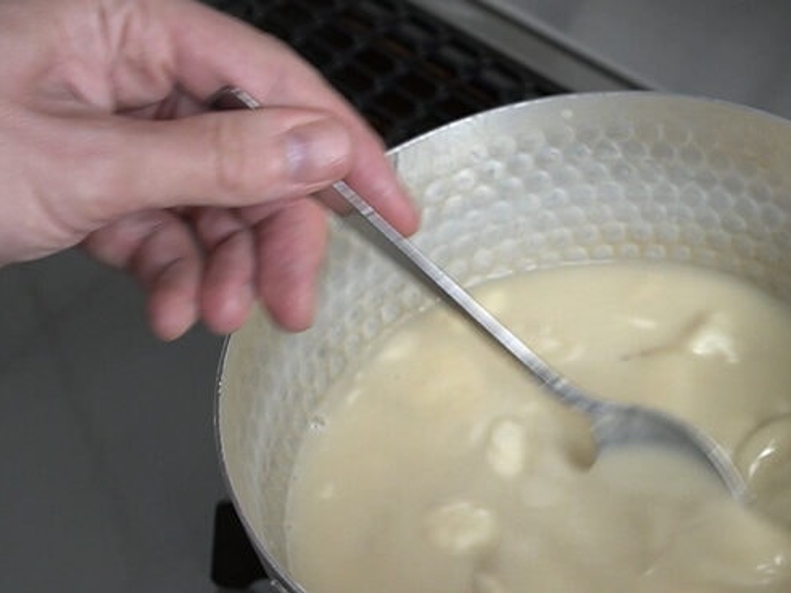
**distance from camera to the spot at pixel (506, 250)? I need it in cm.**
62.5 cm

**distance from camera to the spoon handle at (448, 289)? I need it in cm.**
55.7 cm

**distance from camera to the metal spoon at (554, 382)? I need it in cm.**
57.4 cm

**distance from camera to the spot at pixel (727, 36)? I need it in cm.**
68.9 cm

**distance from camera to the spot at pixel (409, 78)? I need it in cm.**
67.8 cm

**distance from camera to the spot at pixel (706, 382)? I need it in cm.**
59.7 cm

